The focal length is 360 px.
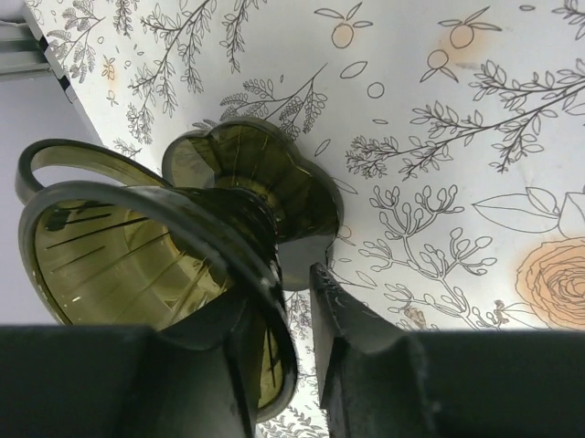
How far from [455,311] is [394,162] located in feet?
0.228

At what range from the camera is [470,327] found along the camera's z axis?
5.92 inches

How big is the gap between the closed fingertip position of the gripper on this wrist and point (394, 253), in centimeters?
4.7

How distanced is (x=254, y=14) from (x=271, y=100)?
34mm

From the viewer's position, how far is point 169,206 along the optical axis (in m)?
0.094

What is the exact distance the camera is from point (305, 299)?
0.659ft

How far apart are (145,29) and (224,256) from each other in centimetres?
14.7

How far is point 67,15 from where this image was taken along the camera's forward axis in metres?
0.207

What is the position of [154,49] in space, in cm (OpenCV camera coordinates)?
(-7.2, -8.9, 18.1)

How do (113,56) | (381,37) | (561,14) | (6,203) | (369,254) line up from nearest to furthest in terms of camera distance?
1. (561,14)
2. (381,37)
3. (369,254)
4. (113,56)
5. (6,203)

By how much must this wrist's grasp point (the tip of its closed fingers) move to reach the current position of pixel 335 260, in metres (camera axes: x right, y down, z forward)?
(0.023, -0.001, 0.026)

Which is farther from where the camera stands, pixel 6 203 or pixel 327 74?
pixel 6 203

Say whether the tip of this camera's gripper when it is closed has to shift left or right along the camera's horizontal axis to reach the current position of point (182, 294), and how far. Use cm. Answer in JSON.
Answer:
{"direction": "left", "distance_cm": 5.0}

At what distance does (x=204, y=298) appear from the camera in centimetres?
16.8

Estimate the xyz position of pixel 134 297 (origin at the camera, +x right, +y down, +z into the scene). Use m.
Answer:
(-0.071, 0.034, 0.159)

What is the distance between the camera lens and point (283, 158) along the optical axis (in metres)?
0.157

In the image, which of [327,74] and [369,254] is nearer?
[327,74]

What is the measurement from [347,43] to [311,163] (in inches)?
1.99

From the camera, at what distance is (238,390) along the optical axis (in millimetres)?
67

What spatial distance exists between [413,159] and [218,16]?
10.3 centimetres

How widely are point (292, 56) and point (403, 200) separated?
7.2 centimetres

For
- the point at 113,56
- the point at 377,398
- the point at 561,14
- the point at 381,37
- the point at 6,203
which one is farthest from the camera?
the point at 6,203

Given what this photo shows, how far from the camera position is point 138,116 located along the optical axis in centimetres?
21.2

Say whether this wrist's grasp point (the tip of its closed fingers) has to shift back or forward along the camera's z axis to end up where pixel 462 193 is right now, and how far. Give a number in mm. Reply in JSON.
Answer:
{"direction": "back", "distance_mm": 21}

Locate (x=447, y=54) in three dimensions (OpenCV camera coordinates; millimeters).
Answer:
(49, -53, 112)

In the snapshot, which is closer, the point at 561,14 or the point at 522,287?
the point at 561,14

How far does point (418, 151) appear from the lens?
13.0 centimetres
